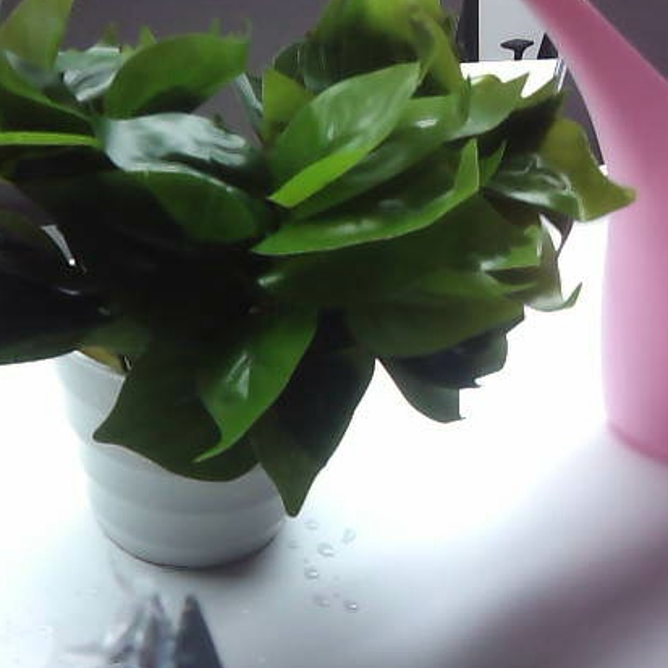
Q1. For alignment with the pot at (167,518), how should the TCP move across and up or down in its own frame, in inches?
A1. Go 1.1 inches to the left and 7.1 inches down.

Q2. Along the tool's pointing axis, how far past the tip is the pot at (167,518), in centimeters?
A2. 20.9 centimeters forward.

